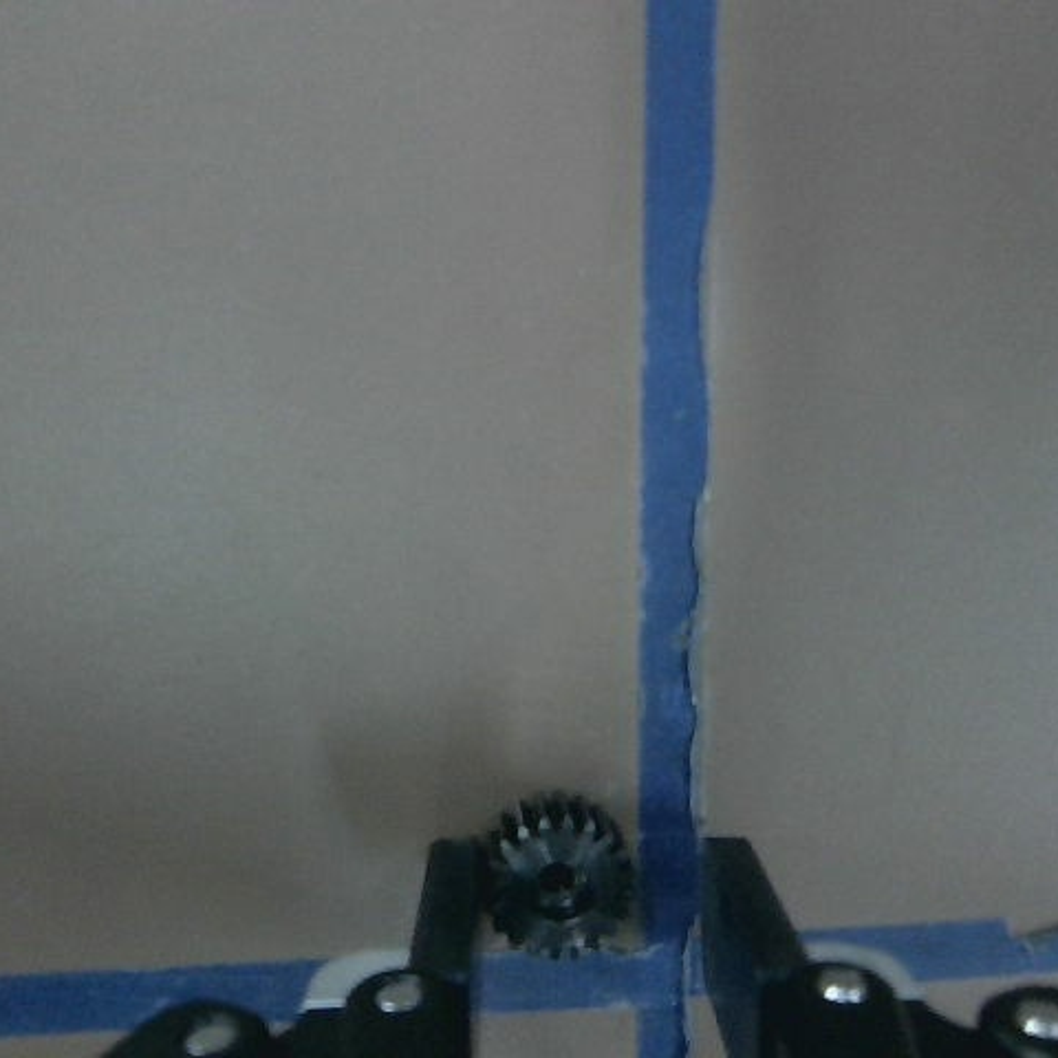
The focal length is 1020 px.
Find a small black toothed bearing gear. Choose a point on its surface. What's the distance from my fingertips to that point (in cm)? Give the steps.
Where the fingertips would meet: at (589, 899), depth ≈ 16.0 cm
Small black toothed bearing gear: at (560, 869), depth ≈ 14.7 cm
Forward = object depth - fingertip depth = 14.7 - 16.0 = -1.3 cm
Right of the fingertips ≈ -0.5 cm
Down from the fingertips ≈ -0.9 cm
Total distance = sqrt(forward^2 + right^2 + down^2) = sqrt((-1.3)^2 + (-0.5)^2 + (-0.9)^2) = 1.7 cm
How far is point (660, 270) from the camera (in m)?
0.15
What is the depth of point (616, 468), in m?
0.15
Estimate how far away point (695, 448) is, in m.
0.15
